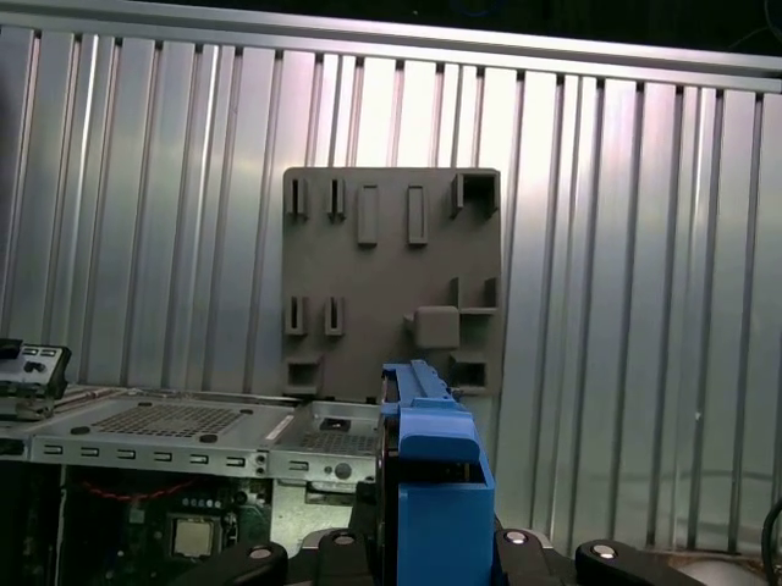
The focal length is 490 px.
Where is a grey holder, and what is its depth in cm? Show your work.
Location: (392, 263)
Edge pixels: (284, 285), (500, 285)
Size in pixels = 500 - 284 = 216 px
Real size: about 19.9 cm
Distance = focal length * real size / size in pixels = 490 * 19.9 / 216 = 45.1 cm
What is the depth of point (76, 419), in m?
0.328
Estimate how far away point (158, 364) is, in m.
0.460
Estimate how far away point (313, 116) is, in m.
0.470
